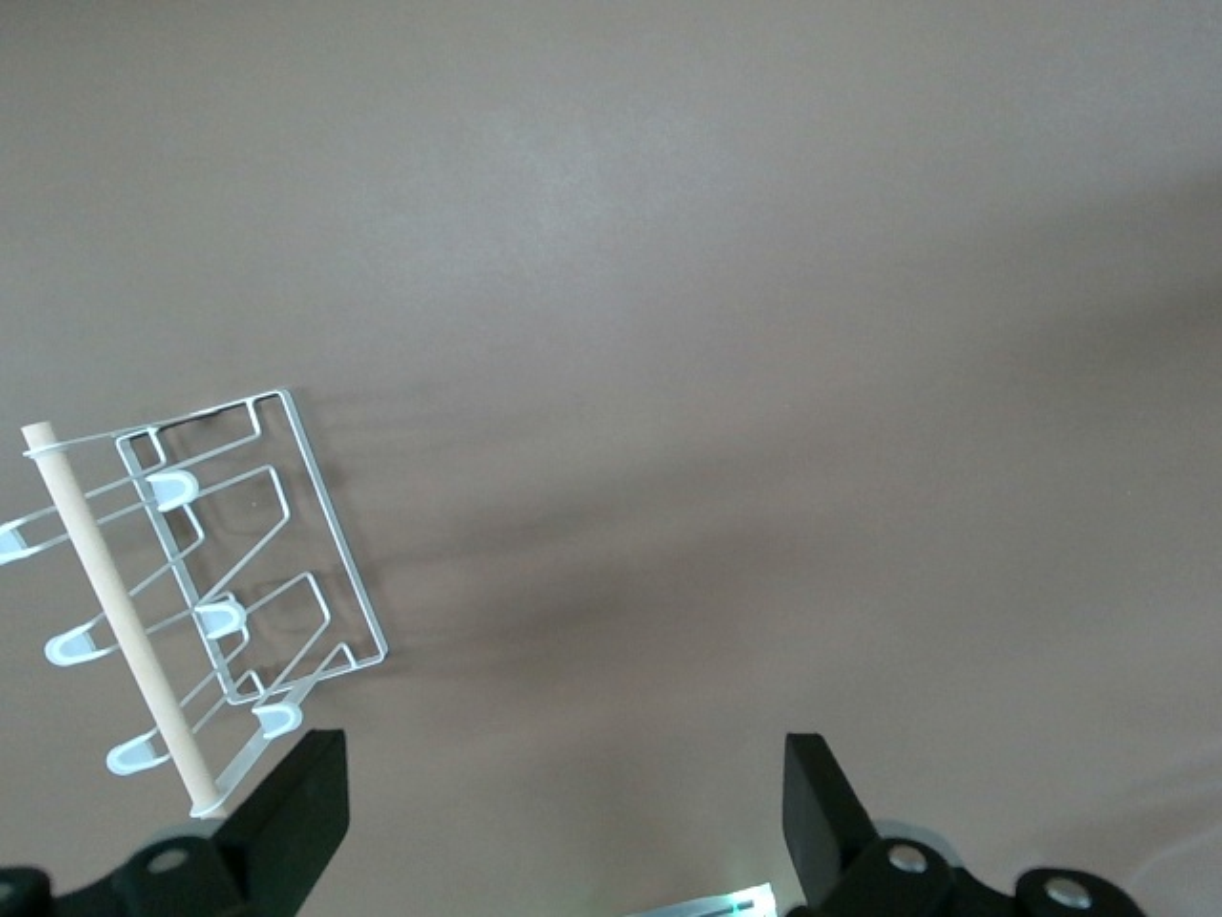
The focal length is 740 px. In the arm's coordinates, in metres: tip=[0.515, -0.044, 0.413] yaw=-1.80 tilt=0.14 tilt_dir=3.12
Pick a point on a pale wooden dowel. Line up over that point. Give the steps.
Pale wooden dowel: pixel (52, 463)
Spot straight below the gripper: (587, 428)
Gap right in the image ≈ -0.278 m
Gap up in the image ≈ 0.019 m (measured parallel to the ground, though from here the point appears below the landing spot)
Image right, in the arm's axes = (cos(yaw), sin(yaw)) = (cos(-1.80), sin(-1.80)) = (-0.227, -0.974)
Image up, in the arm's axes = (-sin(yaw), cos(yaw)) = (0.974, -0.227)
Move = gap right × image right + gap up × image up = -0.278 × (-0.227, -0.974) + 0.019 × (0.974, -0.227) = (0.082, 0.266) m
New position = tip + move = (0.515, -0.044) + (0.082, 0.266) = (0.597, 0.222) m
Distance to move = √(0.082² + 0.266²) = 0.278 m
Already lined up (within 0.02 m)? 0.278 ≥ 0.02, so no
